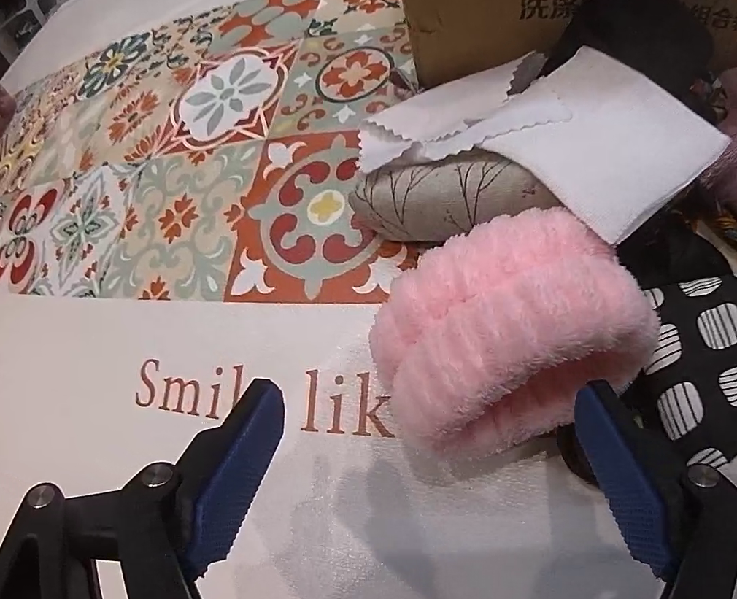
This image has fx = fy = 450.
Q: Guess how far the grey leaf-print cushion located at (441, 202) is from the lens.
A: 15.9 cm
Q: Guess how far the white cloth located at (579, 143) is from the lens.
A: 13.8 cm
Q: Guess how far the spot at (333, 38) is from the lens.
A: 27.5 cm
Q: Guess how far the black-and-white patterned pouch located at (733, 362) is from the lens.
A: 11.1 cm
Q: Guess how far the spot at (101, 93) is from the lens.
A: 33.6 cm
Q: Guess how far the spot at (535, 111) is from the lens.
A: 15.4 cm
